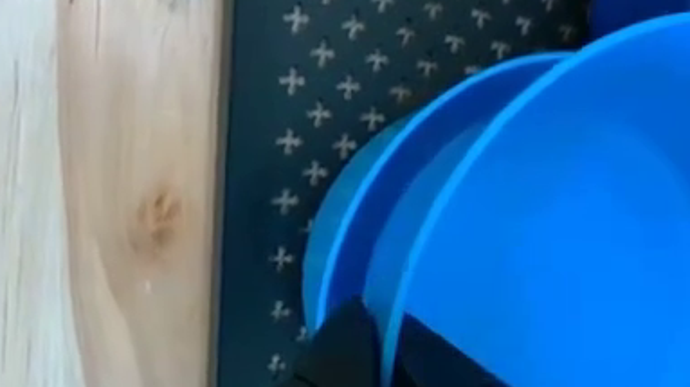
How far from the camera would you say pixel x=537, y=249 is?
[A] 5.7cm
[B] 21.7cm
[C] 8.8cm
[D] 13.8cm
Answer: [D] 13.8cm
Pixel x=597, y=348 is how far from pixel x=418, y=4?
[A] 2.2cm
[B] 10.3cm
[C] 4.7cm
Answer: [B] 10.3cm
From the camera, how far is pixel x=526, y=193?
[A] 29.1cm
[B] 13.4cm
Answer: [B] 13.4cm
How far is pixel x=537, y=249 from pixel x=526, y=193?
[A] 1.4cm
[B] 2.6cm
Answer: [A] 1.4cm
What depth would a depth sensor at the camera report for pixel x=597, y=348?
[A] 7.5cm
[B] 14.5cm
[C] 3.9cm
Answer: [B] 14.5cm
